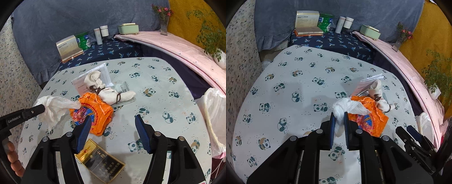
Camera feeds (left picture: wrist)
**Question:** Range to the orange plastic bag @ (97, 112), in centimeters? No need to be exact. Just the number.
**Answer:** 19

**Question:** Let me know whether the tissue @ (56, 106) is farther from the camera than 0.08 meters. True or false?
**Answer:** true

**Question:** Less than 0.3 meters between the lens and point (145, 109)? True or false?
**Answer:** true

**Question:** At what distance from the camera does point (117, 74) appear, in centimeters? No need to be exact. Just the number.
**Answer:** 32

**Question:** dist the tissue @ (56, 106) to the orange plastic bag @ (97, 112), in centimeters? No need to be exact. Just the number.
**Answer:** 10

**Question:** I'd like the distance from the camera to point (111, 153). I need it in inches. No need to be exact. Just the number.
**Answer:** 6

